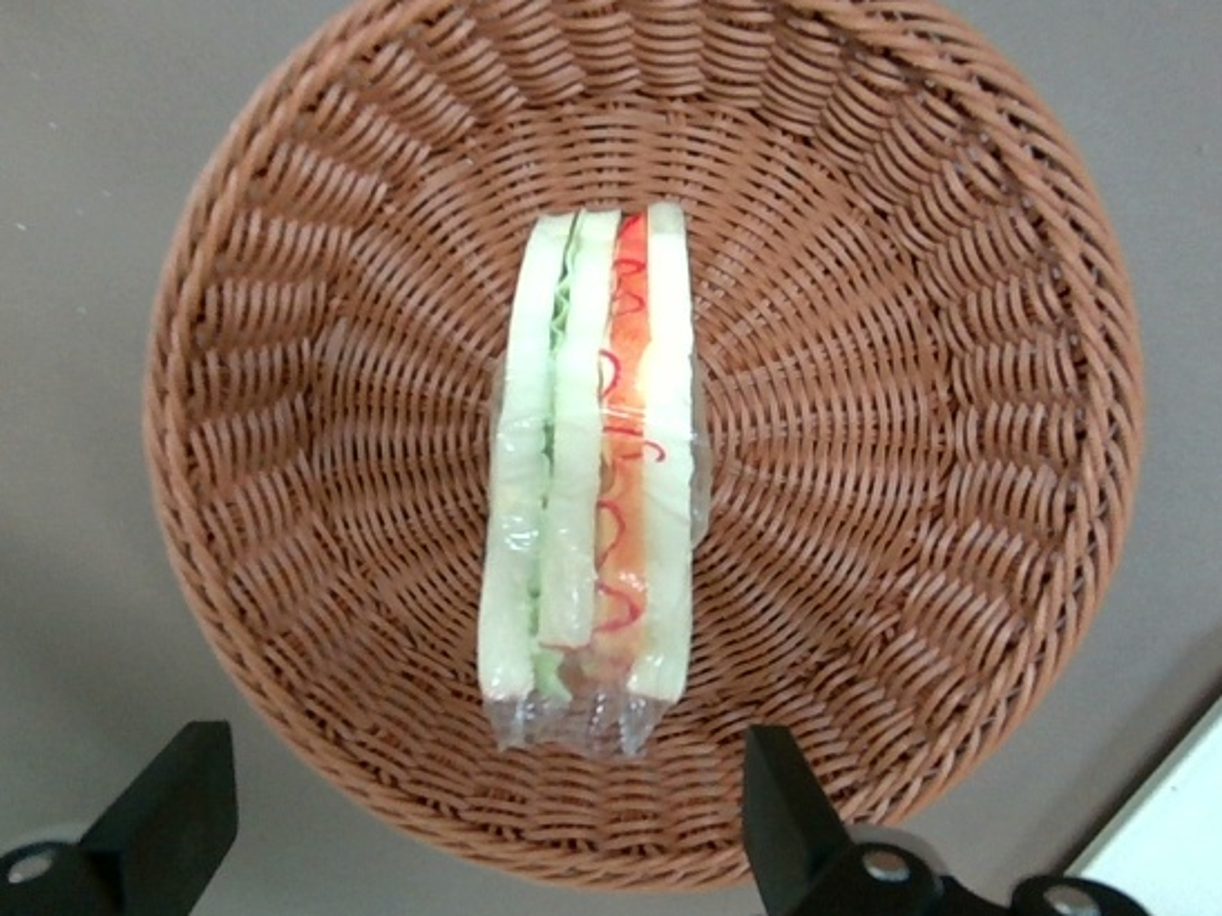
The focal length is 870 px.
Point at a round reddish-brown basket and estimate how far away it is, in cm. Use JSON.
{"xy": [919, 349], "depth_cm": 28.3}
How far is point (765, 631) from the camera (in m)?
0.306
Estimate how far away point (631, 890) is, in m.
0.284
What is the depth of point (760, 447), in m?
0.291
